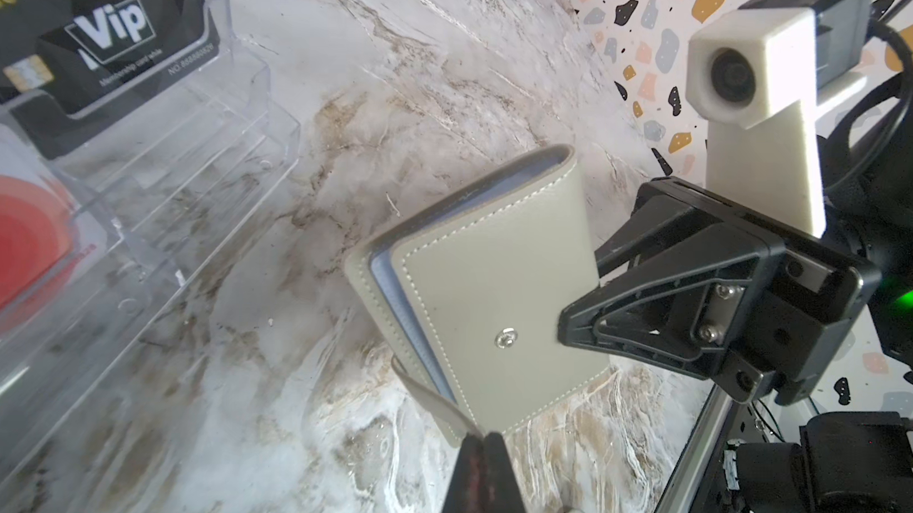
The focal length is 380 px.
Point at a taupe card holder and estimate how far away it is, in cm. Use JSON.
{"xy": [467, 278], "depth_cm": 11.9}
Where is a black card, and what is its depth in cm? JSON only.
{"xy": [78, 9], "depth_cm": 13.1}
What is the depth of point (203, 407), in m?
0.173
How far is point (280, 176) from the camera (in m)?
0.235
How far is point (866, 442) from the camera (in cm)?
31.1
